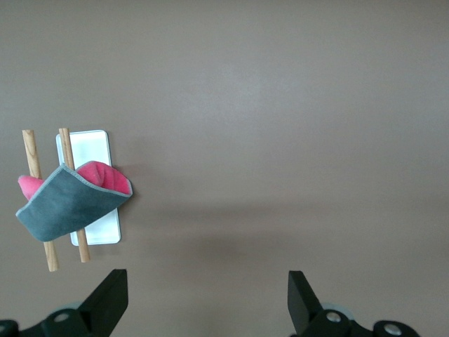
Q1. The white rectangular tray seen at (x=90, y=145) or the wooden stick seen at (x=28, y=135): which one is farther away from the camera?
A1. white rectangular tray

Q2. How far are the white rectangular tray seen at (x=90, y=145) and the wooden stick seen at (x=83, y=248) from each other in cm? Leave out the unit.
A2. 20.8

